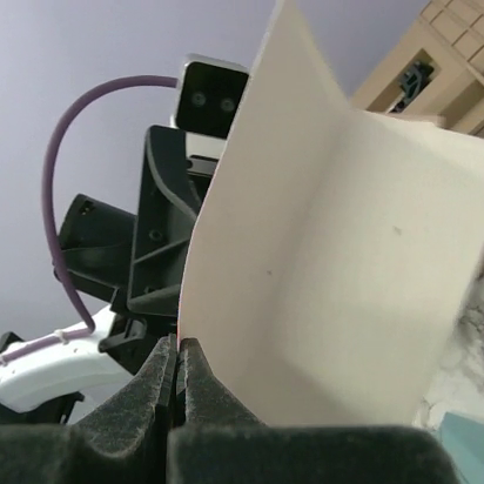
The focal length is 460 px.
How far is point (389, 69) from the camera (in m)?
0.54
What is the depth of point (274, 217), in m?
0.18
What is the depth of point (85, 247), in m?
0.32
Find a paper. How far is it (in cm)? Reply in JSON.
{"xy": [347, 222], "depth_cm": 18.2}
